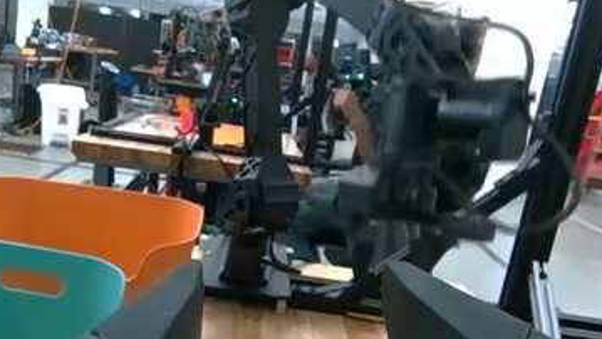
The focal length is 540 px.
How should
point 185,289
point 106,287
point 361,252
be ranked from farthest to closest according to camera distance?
1. point 361,252
2. point 106,287
3. point 185,289

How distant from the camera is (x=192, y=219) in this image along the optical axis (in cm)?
64.6

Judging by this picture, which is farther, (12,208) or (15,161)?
(15,161)

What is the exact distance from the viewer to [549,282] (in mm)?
715

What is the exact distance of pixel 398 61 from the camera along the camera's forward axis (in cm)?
53.1

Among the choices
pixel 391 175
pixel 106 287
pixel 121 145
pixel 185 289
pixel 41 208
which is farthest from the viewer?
pixel 121 145

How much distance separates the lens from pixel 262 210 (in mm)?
690

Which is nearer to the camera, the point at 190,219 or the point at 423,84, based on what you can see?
the point at 423,84

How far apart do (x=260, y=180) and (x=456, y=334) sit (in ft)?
2.01

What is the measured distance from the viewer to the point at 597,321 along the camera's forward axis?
2.634 feet

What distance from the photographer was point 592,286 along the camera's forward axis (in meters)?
3.54

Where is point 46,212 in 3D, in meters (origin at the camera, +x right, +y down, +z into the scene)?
(-0.327, 0.055, 0.665)

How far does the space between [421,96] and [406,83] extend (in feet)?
0.06

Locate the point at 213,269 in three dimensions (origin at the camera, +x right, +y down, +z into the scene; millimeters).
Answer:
(-122, 139, 742)

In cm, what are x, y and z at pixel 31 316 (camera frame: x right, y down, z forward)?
(-24.1, 13.1, 45.6)

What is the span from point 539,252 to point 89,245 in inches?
22.67

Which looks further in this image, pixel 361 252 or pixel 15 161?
pixel 15 161

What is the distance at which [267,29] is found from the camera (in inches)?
27.55

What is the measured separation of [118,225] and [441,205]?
39.7cm

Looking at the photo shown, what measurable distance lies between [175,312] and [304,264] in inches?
30.23

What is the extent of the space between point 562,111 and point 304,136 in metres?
1.45

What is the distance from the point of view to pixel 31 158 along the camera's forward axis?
4.41 meters

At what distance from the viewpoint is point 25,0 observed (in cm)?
513.5
